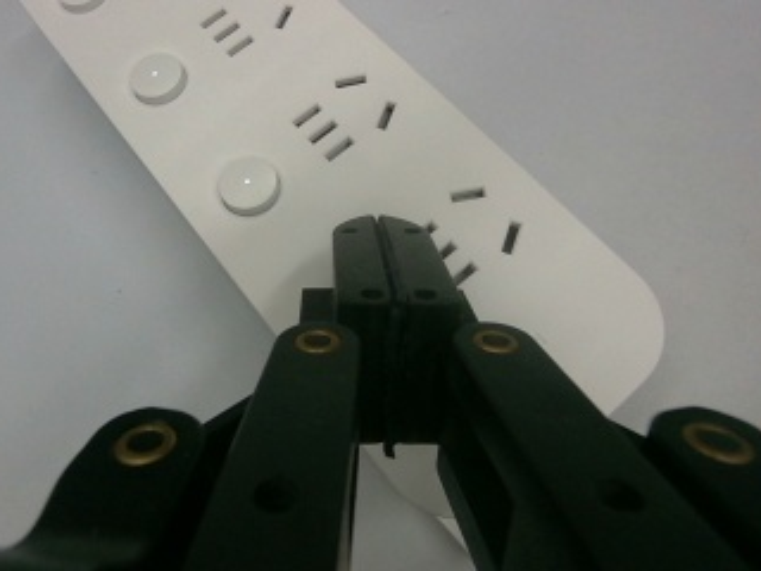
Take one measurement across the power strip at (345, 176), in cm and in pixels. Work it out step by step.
Physical size ≈ 6.9 cm
Opposite edges: (242, 290), (429, 86)
Apparent size = √((429 - 242)² + (290 - 86)²) = 277 px
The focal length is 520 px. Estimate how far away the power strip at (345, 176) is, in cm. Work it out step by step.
Depth = focal length · physical size / apparent size = 520 · 6.9 / 277 = 13.0 cm
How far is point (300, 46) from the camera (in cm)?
13.8
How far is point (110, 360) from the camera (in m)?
0.148
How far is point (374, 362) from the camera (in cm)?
8.3
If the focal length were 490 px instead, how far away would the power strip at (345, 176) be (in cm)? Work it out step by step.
Depth = focal length · physical size / apparent size = 490 · 6.9 / 277 = 12.2 cm
